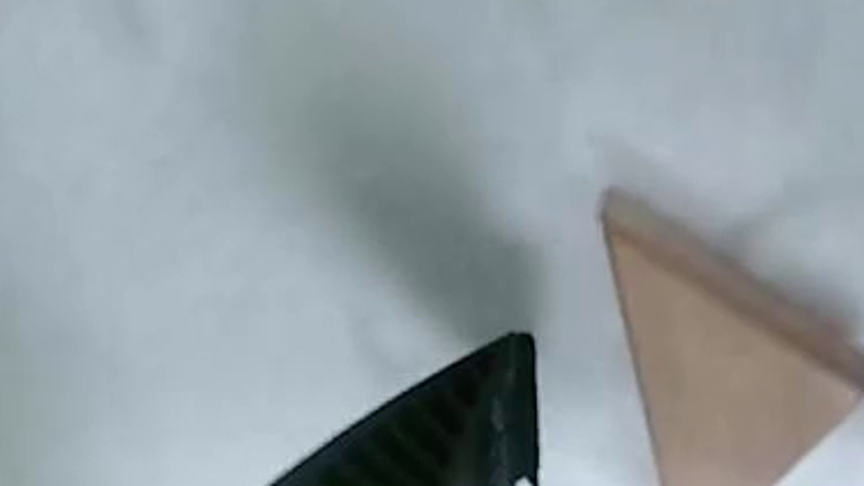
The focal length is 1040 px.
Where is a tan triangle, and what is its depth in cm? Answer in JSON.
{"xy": [715, 348], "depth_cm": 12.1}
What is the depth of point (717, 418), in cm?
12.5
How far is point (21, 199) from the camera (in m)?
0.125
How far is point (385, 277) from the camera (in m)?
0.126
